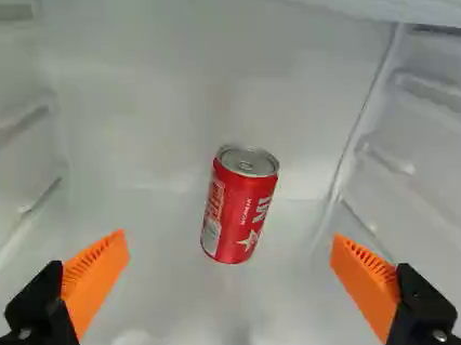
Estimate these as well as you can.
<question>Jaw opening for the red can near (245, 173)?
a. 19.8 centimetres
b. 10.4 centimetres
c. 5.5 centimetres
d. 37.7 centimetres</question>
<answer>c</answer>
